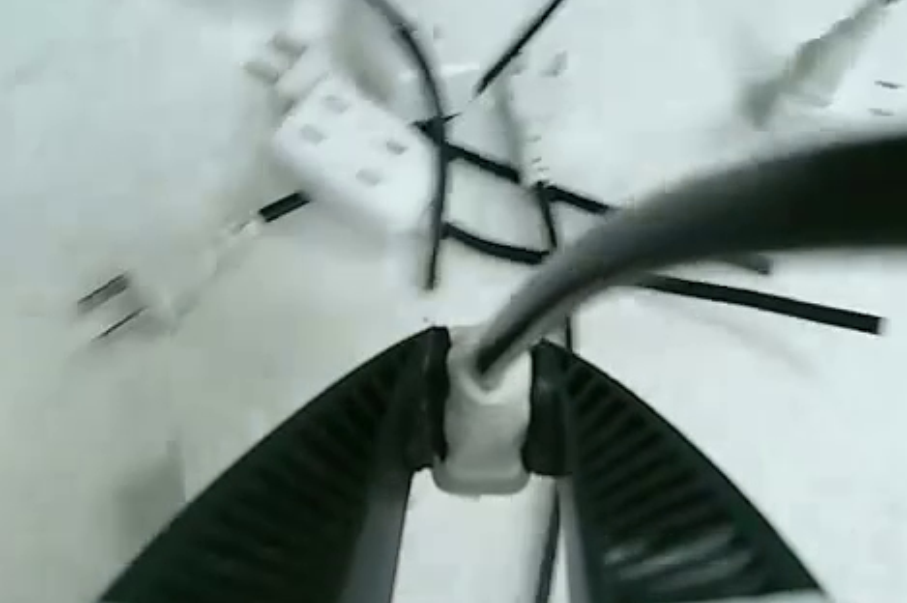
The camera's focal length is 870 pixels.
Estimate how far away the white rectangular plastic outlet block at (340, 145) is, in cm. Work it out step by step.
Real size ≈ 4.9 cm
Opposite edges: (291, 108), (425, 209)
Size in the image = √((425 - 291)² + (209 - 108)²) = 168 px
Distance = focal length × real size / size in the image = 870 × 4.9 / 168 = 25.4 cm
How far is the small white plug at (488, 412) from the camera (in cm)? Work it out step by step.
Real size ≈ 1.2 cm
Opposite edges: (444, 412), (528, 413)
Size in the image = √((528 - 444)² + (413 - 412)²) = 84 px
Distance = focal length × real size / size in the image = 870 × 1.2 / 84 = 12.4 cm
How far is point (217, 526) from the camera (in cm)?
9.1
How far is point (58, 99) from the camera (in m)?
0.281
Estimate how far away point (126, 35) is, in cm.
29.4
